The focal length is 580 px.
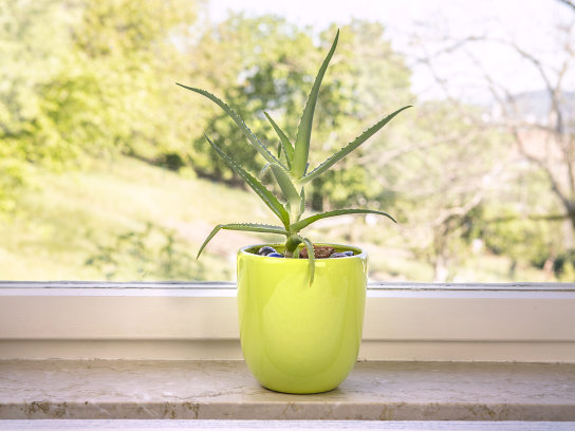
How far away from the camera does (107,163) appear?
3.68 feet

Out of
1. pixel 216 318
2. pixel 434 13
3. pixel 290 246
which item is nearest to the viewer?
pixel 290 246

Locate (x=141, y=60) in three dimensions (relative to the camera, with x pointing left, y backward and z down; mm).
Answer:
(284, -1125, -300)

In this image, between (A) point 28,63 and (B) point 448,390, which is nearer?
(B) point 448,390

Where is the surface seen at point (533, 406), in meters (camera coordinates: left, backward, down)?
(-0.29, -0.69, 0.22)

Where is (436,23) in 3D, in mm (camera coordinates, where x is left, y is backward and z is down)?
(-264, -1036, -341)

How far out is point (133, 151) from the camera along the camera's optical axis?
1.10 meters

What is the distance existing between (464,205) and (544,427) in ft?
1.68

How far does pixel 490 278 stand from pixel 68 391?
0.72 meters

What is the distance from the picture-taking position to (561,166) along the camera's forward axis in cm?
110

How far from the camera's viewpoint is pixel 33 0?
3.72 ft

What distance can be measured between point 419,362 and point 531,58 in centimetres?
59

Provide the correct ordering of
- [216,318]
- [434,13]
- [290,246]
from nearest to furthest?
1. [290,246]
2. [216,318]
3. [434,13]

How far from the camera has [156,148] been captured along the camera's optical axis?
1.08m

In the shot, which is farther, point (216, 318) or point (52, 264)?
point (52, 264)

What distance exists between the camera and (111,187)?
3.61ft

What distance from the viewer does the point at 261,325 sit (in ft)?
2.15

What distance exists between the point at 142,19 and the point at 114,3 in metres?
0.06

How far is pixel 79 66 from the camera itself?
1112mm

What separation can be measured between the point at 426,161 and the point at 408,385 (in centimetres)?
49

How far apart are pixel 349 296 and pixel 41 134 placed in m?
0.79

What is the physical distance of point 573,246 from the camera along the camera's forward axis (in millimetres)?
1069

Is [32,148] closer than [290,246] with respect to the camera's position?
No
